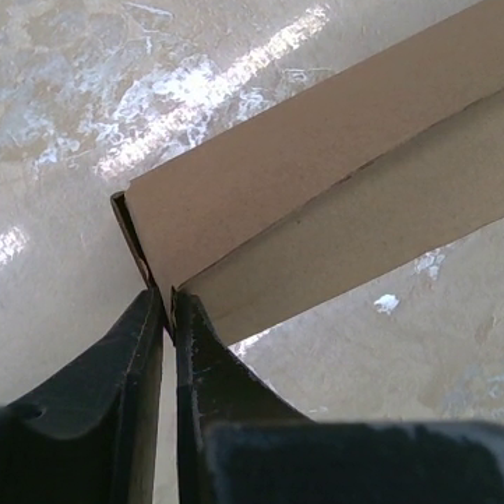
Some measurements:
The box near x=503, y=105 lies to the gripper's right.
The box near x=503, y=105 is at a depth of 144 mm.
